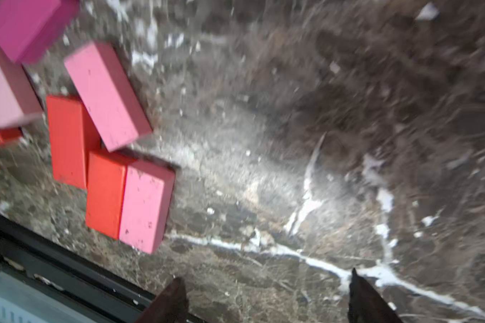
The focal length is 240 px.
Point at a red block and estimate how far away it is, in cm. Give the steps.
Position in the image: (75, 138)
Endpoints: (71, 96), (79, 188)
Span in pixels = √((79 − 71)² + (188 − 96)²) = 92 px
Real span ≈ 6.2 cm
Distance = focal length × real span / span in pixels = 240 × 6.2 / 92 = 16.2 cm
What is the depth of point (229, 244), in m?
0.18
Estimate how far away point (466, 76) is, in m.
0.13
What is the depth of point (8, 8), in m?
0.15
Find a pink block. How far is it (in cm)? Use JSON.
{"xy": [37, 7], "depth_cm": 15.0}
